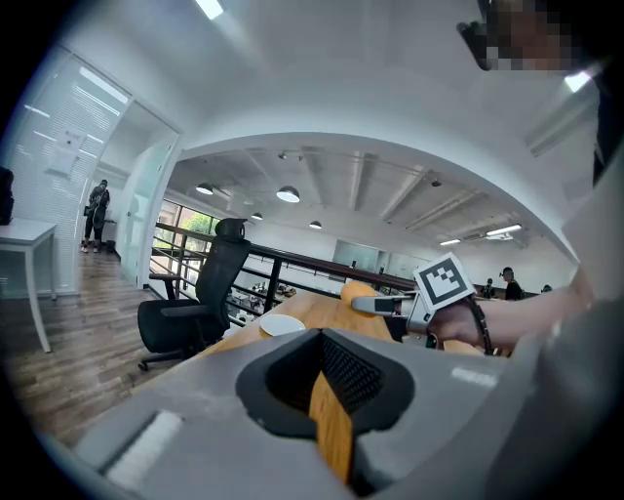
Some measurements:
1. Can you tell how much farther the camera is from the spot at (275,156) than from the spot at (298,123)? In centimeters, please. Leave out the unit.
234
2. Can you tell how much farther the camera is from the spot at (214,255) than from the spot at (355,327)? In centimeters, please. Leave out the unit.
38
3. Can you tell how much farther the camera is from the spot at (189,180) than from the spot at (292,321)? In centimeters, please. Leave out the unit.
337
